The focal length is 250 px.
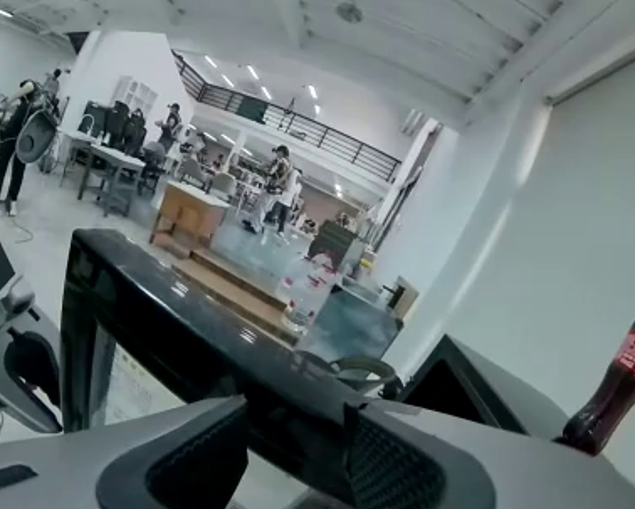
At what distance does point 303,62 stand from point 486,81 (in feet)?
6.02

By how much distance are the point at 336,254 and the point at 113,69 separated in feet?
13.85

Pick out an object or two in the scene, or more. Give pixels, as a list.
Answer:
- bottle (627, 370)

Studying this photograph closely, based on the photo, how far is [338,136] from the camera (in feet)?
14.91

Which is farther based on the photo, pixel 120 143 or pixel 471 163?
pixel 120 143

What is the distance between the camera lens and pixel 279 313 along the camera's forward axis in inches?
87.97

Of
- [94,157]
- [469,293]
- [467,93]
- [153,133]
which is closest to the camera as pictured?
[469,293]

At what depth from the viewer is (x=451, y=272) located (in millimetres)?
1406

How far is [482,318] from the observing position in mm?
1113

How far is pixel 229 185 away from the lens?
312.3 centimetres

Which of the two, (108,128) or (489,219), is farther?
(108,128)

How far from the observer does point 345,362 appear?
1.33 meters

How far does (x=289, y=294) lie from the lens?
226.2 cm

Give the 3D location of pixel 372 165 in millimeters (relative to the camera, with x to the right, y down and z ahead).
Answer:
(991, -1604, 4474)

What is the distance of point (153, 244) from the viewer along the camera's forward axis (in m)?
2.35

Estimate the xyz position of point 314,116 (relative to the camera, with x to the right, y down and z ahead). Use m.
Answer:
(-0.015, -2.569, 4.471)

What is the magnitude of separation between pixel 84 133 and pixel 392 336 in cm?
442.4

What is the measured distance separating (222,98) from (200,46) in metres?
1.27
